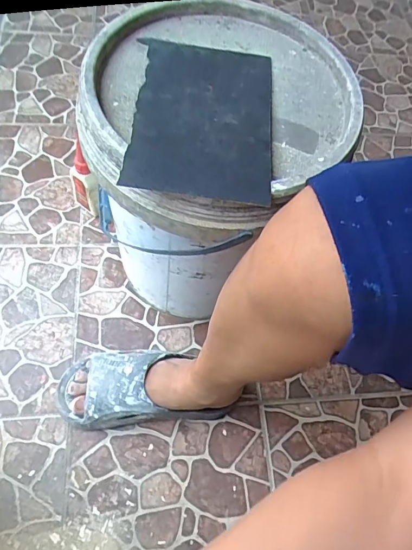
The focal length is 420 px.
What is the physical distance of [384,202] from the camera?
196 mm

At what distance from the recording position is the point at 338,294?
0.680 feet

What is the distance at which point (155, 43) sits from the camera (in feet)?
1.570

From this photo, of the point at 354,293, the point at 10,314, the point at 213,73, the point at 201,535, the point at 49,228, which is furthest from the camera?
the point at 49,228

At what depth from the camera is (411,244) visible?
0.612 feet

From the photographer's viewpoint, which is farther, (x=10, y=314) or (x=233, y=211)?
(x=10, y=314)

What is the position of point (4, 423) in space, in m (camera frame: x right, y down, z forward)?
(-0.300, 0.220, 0.620)

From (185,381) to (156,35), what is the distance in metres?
0.432

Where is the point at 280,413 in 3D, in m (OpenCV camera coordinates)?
(0.120, 0.222, 0.672)

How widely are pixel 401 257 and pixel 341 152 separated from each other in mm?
261

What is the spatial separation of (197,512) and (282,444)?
0.531 feet

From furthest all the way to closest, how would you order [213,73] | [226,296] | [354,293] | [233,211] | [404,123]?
[404,123] → [213,73] → [233,211] → [226,296] → [354,293]

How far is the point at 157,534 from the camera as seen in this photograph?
0.578m

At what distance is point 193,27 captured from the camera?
510mm

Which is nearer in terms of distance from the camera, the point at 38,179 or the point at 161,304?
the point at 161,304

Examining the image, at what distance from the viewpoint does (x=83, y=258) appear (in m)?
0.757

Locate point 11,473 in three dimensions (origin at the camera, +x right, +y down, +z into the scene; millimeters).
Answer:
(-276, 281, 591)

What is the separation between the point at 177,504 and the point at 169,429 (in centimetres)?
10.3

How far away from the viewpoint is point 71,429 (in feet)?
2.051

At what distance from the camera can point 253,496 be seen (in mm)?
612

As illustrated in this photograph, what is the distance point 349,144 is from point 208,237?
0.565 feet

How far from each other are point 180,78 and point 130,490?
0.548m

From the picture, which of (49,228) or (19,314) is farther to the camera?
(49,228)
